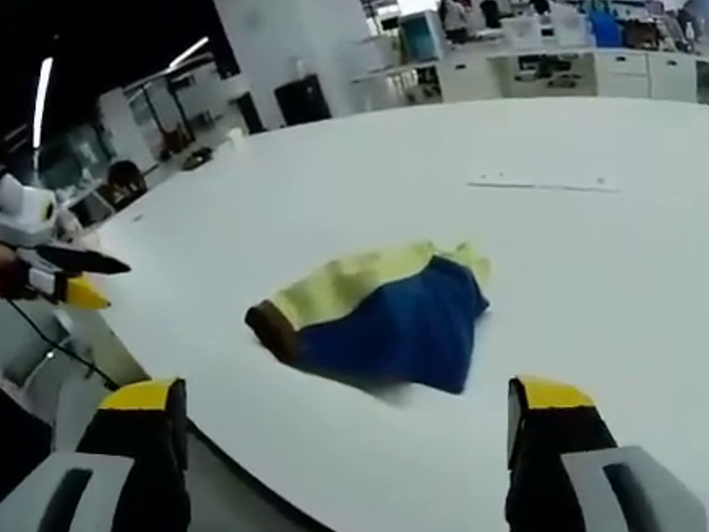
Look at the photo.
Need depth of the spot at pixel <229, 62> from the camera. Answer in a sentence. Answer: The z-distance from the camera to the spot at pixel <229, 62> is 3.001 m.
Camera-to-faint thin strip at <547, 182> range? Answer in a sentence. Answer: In camera coordinates, the faint thin strip at <547, 182> has a depth of 0.525 m.
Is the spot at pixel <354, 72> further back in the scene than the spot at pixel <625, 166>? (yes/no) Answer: yes
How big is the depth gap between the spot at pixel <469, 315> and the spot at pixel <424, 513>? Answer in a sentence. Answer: Relative to the spot at pixel <424, 513>, the spot at pixel <469, 315> is further back by 0.126 m.
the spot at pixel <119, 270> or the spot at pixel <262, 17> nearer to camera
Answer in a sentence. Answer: Of the spot at pixel <119, 270> and the spot at pixel <262, 17>, nearest the camera position is the spot at pixel <119, 270>.
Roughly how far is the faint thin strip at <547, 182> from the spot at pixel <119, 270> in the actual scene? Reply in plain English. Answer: Straight-line distance, the faint thin strip at <547, 182> to the spot at pixel <119, 270>: 0.662 m.
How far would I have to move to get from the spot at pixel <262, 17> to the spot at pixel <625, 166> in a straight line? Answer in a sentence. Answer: The 3D distance between the spot at pixel <262, 17> and the spot at pixel <625, 166> comes to 3.198 m.
